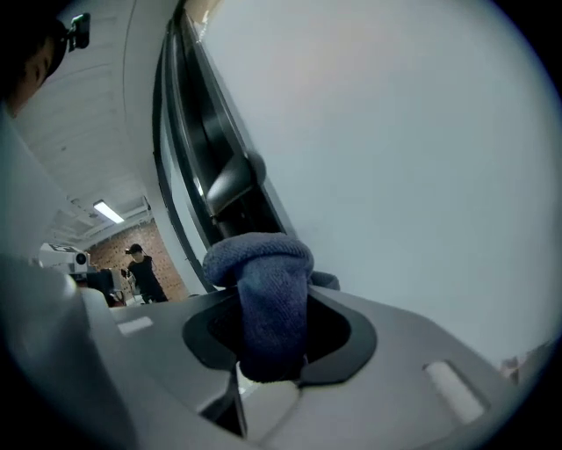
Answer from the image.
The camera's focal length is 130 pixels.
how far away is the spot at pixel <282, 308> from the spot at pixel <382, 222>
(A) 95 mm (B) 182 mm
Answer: A
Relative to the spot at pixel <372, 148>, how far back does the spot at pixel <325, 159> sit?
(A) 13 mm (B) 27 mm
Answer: B
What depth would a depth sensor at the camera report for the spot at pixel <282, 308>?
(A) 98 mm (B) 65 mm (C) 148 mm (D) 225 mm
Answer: B
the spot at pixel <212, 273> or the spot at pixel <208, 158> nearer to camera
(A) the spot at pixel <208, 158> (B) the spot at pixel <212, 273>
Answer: B
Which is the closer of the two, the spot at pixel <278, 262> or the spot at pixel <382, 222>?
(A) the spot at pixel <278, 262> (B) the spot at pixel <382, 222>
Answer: A
